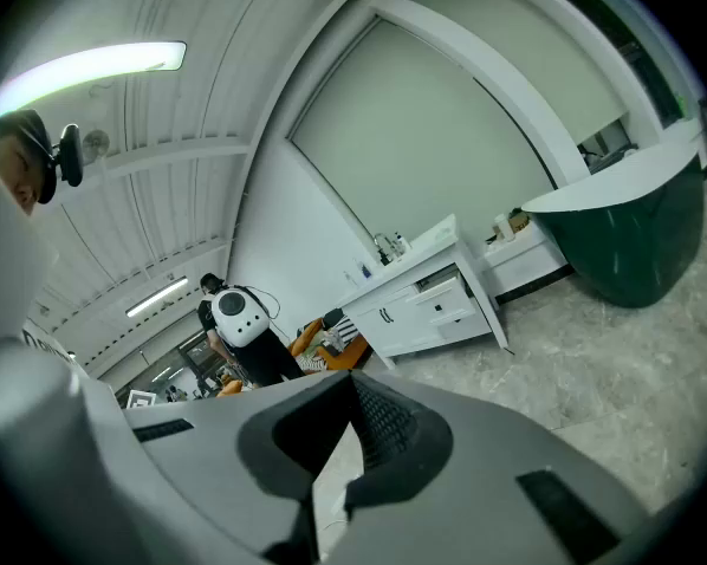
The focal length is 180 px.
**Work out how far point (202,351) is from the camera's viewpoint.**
123.0 in

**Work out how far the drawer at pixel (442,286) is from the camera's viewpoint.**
30.9 in

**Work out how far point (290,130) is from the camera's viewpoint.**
61.8 in

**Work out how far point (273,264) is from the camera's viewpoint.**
102.7 in

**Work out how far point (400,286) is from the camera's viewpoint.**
42.8 in

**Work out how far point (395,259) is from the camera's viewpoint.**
57.2 in

